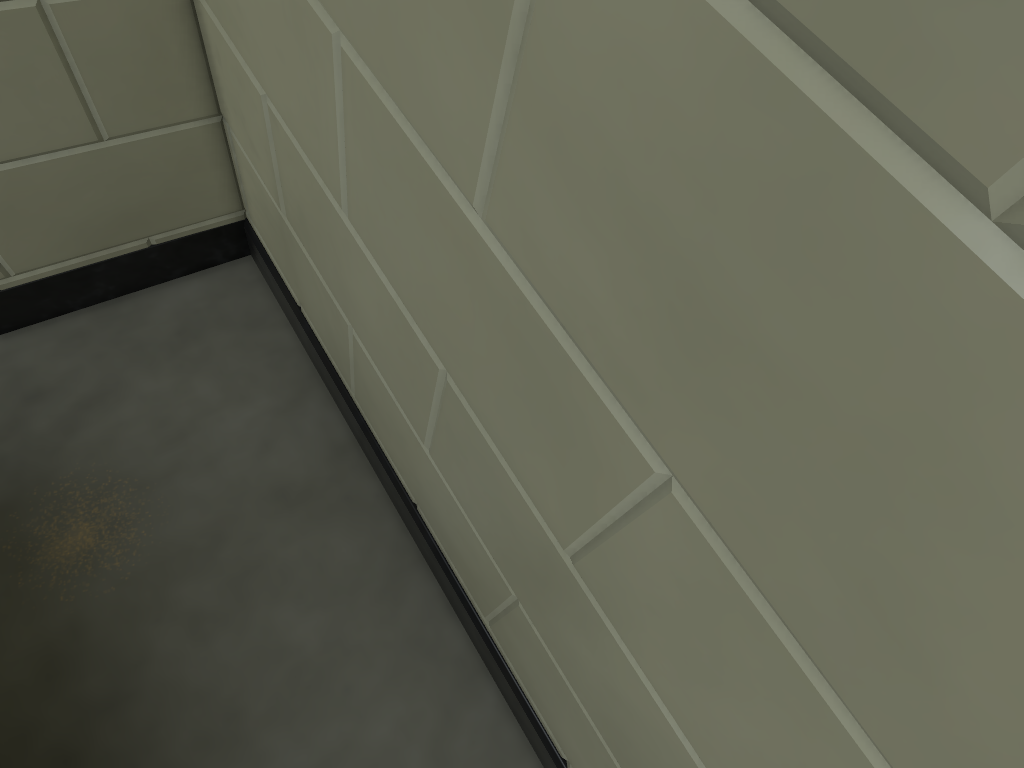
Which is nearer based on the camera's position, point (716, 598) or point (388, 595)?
point (716, 598)

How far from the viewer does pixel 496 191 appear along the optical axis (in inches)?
14.46

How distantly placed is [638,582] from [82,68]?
90.6 cm

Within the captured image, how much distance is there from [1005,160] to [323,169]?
59.3 centimetres

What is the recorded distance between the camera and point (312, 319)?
1009 millimetres

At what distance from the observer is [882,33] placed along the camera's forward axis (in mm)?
167

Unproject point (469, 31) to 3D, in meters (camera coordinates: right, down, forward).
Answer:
(-0.022, -0.186, 0.322)

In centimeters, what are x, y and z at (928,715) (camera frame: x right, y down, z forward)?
(17.2, 13.7, 25.3)

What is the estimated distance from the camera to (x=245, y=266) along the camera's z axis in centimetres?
119.7

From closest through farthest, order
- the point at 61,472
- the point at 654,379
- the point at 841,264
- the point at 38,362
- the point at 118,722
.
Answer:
1. the point at 841,264
2. the point at 654,379
3. the point at 118,722
4. the point at 61,472
5. the point at 38,362

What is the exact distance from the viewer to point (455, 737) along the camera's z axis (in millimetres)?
893

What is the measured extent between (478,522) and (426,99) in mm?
450

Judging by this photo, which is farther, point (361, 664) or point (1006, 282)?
point (361, 664)

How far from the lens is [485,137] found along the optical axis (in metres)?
0.35

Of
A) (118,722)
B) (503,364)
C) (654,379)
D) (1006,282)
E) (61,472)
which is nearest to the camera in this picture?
(1006,282)

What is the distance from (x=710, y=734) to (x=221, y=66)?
3.044ft

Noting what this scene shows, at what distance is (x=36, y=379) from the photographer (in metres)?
1.01

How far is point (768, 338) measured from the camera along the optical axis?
9.52 inches

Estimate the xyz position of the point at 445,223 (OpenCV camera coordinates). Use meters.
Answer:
(-0.048, -0.116, 0.442)

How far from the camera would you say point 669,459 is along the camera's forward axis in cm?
33.2

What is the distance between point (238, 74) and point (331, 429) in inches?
22.19

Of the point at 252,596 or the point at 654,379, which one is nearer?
the point at 654,379

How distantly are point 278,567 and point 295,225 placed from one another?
1.708 ft
